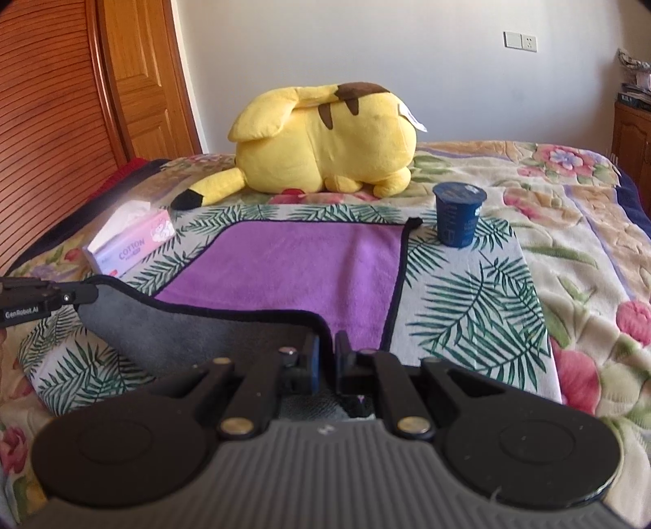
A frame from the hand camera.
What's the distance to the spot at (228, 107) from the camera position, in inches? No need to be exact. The spot at (228, 107) sits about 63 in away.
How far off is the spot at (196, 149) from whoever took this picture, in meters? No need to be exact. Roughly 1.74 m from the viewpoint.
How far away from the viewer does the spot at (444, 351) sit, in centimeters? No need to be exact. Around 23 cm.
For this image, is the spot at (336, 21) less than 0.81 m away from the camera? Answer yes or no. No
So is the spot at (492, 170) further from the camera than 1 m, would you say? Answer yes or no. No
